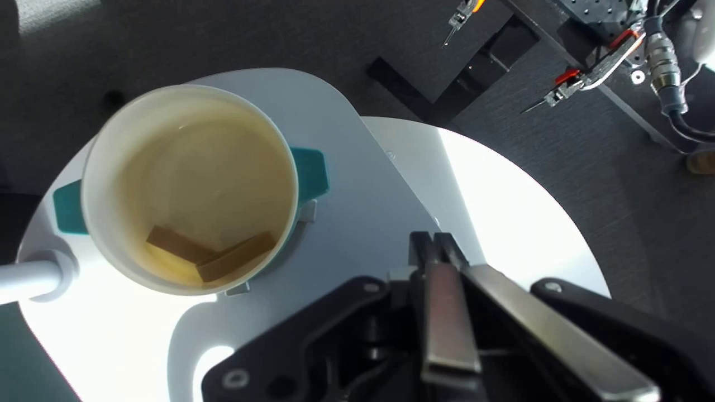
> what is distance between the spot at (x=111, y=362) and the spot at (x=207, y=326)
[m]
0.075 meters
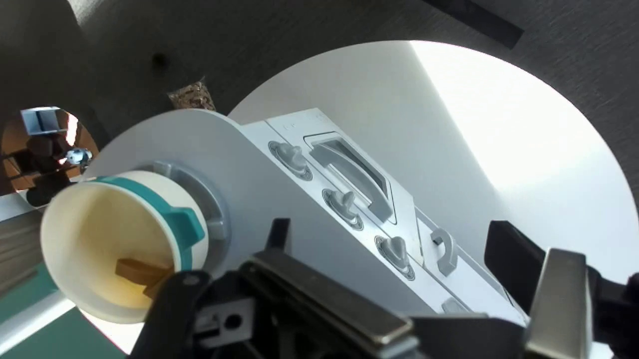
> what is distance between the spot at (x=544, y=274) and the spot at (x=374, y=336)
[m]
0.076 meters
